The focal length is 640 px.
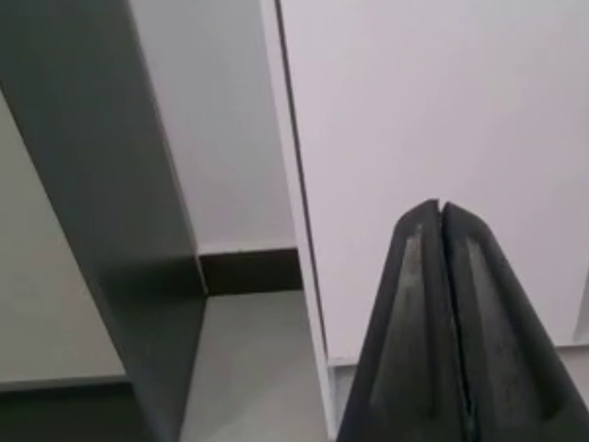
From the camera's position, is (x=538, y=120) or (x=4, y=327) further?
(x=4, y=327)

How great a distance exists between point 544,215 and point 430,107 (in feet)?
0.434

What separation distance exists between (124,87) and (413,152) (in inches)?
12.57

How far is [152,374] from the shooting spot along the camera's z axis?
0.646m

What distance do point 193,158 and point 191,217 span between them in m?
0.084

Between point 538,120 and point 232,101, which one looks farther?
point 232,101

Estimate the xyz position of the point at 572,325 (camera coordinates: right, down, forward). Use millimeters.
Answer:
(249, 93, 545)

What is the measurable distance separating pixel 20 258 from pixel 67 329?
79 millimetres

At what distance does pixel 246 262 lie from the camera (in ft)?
2.791

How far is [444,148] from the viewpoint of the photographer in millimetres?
450

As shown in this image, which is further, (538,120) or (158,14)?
(158,14)

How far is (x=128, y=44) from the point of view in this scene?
66.7 cm

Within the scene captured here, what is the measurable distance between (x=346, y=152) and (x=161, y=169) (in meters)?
0.332

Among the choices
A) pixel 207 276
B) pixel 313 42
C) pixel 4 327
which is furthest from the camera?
pixel 207 276

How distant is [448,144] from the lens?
1.468ft

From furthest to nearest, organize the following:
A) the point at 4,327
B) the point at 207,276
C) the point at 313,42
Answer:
the point at 207,276 > the point at 4,327 > the point at 313,42

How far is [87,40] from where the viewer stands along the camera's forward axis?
574 mm

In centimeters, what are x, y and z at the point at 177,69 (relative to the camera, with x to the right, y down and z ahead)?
(-12.0, -15.8, 70.9)

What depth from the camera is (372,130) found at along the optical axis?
446 millimetres

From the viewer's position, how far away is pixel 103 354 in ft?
1.937

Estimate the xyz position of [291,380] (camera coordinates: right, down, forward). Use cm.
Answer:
(-0.2, 18.6, 75.1)

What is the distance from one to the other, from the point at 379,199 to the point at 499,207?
9.2cm

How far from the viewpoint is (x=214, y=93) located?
2.372 feet
